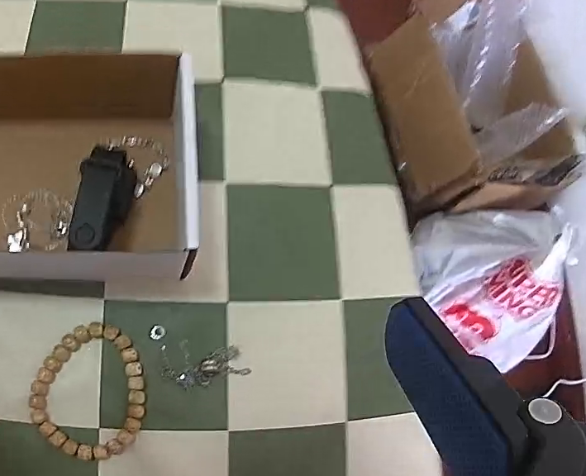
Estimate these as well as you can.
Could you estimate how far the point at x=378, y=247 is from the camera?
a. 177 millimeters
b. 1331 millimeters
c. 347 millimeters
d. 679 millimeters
c
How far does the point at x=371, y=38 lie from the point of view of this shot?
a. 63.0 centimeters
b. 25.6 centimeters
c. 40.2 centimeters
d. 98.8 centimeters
d
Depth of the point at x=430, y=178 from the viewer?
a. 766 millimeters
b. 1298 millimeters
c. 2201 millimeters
a
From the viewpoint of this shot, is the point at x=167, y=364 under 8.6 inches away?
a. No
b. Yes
a
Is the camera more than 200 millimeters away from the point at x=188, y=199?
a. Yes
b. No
a
